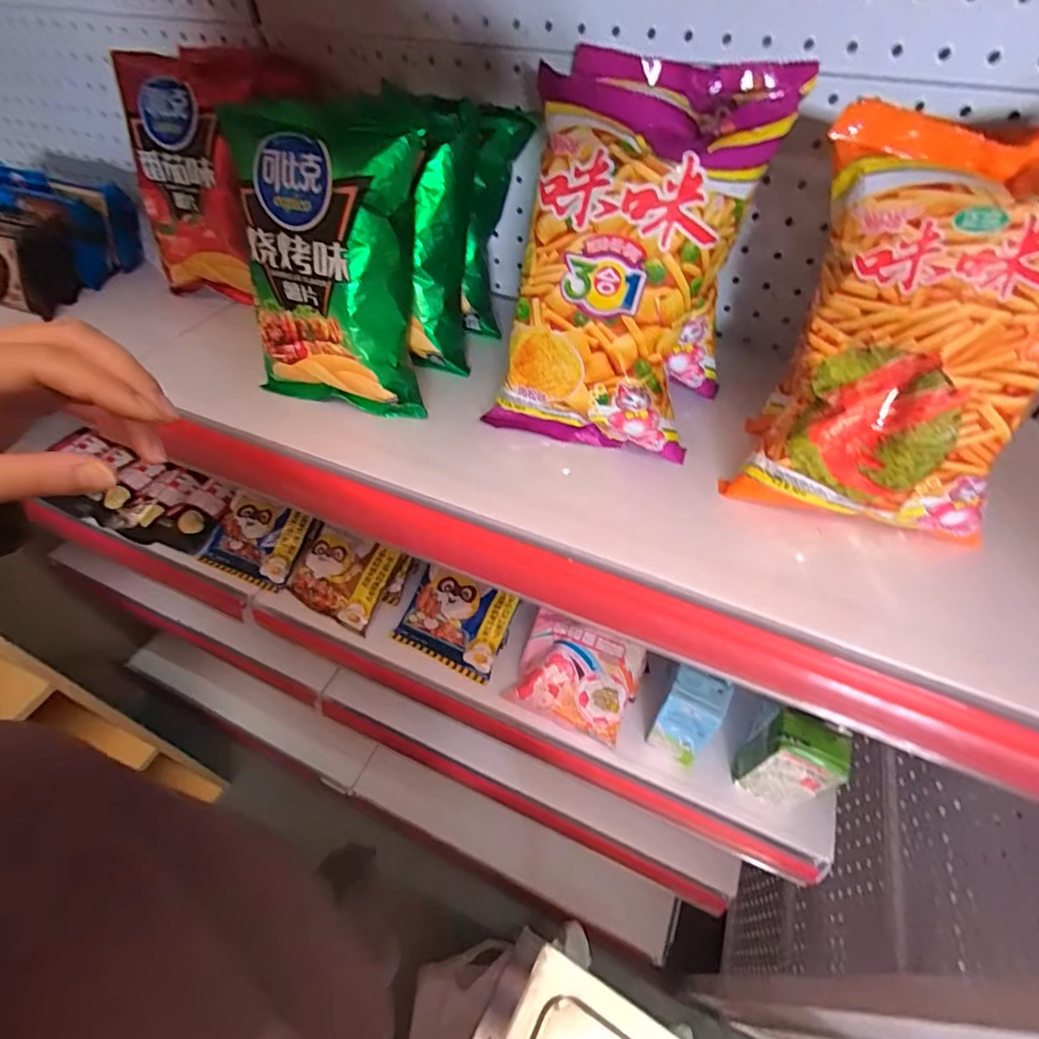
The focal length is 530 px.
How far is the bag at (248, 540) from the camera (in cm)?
70.9
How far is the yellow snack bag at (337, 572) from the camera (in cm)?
66.0
